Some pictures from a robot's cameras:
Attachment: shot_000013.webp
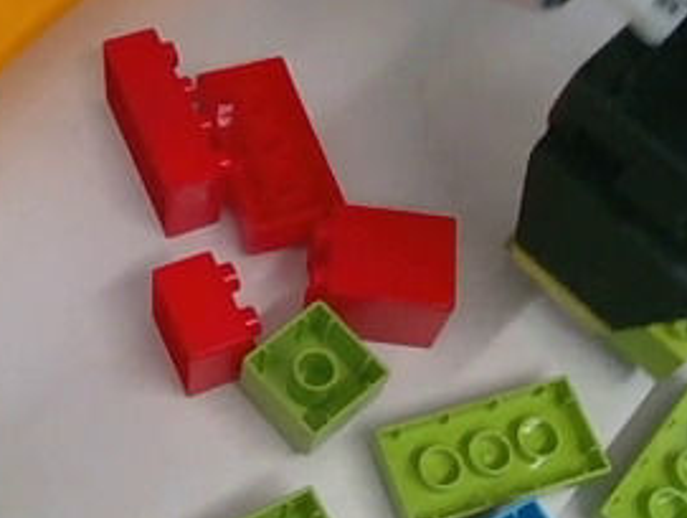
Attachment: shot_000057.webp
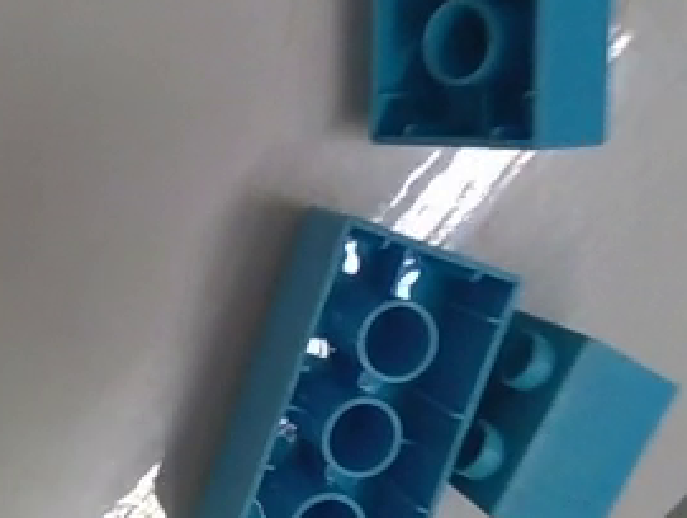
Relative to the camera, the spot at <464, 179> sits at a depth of 7 inches.
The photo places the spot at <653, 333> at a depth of 8 inches.
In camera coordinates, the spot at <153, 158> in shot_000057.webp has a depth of 6 inches.
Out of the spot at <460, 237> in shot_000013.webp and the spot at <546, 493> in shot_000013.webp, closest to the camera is the spot at <546, 493> in shot_000013.webp.
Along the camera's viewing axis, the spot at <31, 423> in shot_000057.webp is 6 inches out.
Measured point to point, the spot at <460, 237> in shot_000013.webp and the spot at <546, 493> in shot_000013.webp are 4 inches apart.
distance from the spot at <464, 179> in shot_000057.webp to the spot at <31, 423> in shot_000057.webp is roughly 3 inches
